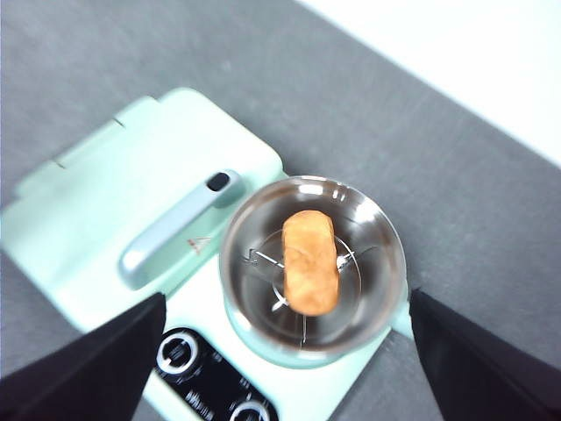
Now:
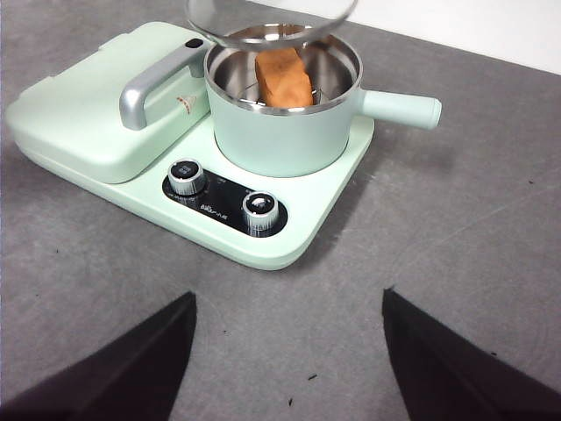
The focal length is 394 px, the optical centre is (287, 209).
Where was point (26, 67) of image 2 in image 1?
[43, 87]
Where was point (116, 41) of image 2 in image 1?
[139, 114]
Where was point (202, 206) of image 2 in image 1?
[189, 395]
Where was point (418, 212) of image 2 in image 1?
[428, 407]
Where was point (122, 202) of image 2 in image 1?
hidden
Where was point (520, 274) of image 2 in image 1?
out of view
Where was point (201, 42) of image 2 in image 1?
[227, 180]
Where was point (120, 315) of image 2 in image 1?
out of view
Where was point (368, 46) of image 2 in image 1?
[434, 129]
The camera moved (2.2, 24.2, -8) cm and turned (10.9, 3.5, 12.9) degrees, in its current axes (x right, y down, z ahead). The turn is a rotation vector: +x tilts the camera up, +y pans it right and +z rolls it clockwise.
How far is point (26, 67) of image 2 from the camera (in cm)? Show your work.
In image 1: (43, 87)
Lens distortion: small
With the camera's turn undone = (43, 87) rotated by (-10.9, -3.5, -12.9) degrees = (2, 222)
Parallax in y = 222 - 67 = 155 px
Pixels from centre = 222 - 209 = 13 px
Depth = (focal length * move down - pixels from centre * move ahead) / parallax = (394 * 24.2 - 13 * (-8)) / 155 = (9534.8 - (-104)) / 155 = 9638.8 / 155 = 62.2 cm
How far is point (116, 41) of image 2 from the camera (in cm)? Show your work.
In image 1: (139, 114)
Lens distortion: small
With the camera's turn undone = (139, 114) rotated by (-10.9, -3.5, -12.9) degrees = (105, 227)
Parallax in y = 227 - 41 = 186 px
Pixels from centre = 227 - 209 = 18 px
Depth = (focal length * move down - pixels from centre * move ahead) / parallax = (394 * 24.2 - 18 * (-8)) / 186 = (9534.8 - (-144)) / 186 = 9678.8 / 186 = 52.0 cm
